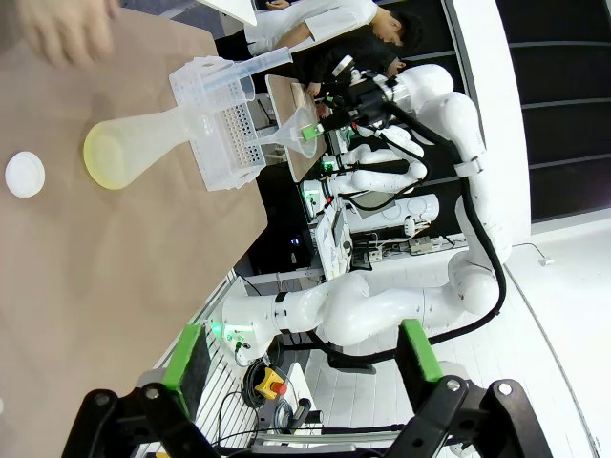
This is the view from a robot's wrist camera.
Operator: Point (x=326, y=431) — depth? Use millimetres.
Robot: 1319 millimetres
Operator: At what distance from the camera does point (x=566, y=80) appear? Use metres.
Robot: 3.501 metres
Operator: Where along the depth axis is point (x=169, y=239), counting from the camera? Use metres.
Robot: 0.567 metres
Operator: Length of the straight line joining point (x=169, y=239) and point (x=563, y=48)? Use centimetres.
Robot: 541.7 centimetres
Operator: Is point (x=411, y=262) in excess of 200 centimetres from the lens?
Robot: yes
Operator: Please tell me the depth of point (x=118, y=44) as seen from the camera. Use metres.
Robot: 0.476 metres
